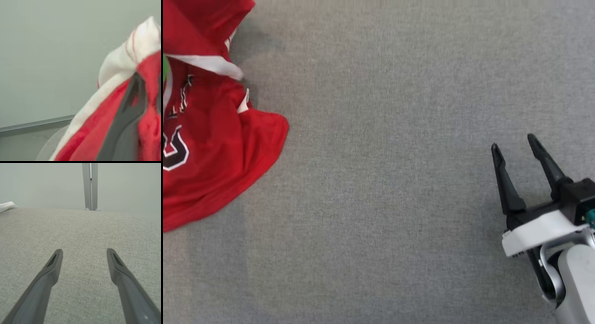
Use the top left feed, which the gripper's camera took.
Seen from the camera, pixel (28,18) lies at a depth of 24.7 inches.
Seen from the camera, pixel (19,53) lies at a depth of 28.3 inches.
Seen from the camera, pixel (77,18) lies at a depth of 23.2 inches.
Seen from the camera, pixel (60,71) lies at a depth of 28.9 inches.
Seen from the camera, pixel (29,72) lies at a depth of 30.2 inches.
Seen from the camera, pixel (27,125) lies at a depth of 37.4 inches.
